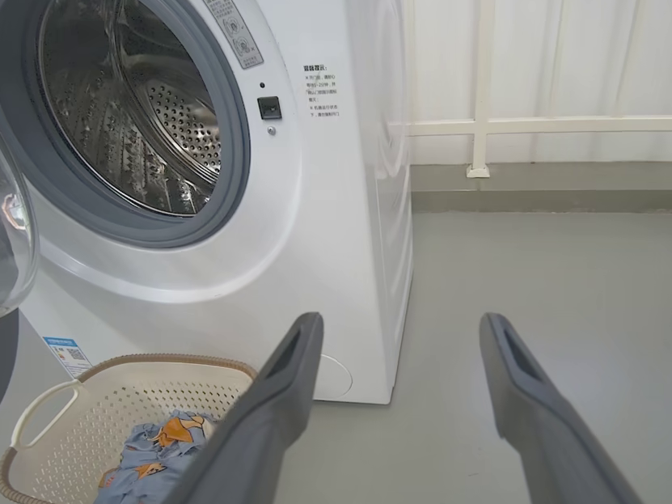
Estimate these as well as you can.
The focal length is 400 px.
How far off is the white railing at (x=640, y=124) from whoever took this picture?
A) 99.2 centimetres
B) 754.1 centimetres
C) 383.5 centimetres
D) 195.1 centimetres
A) 99.2 centimetres
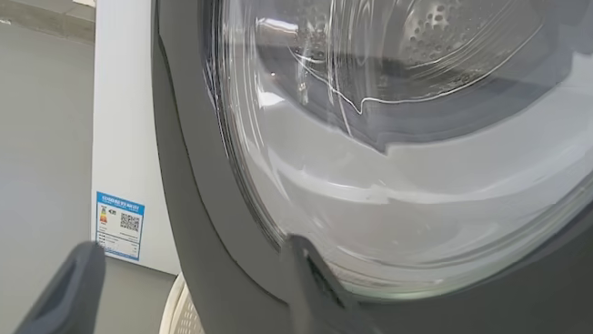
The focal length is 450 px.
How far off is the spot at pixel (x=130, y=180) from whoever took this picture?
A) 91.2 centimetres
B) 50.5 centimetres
B) 50.5 centimetres
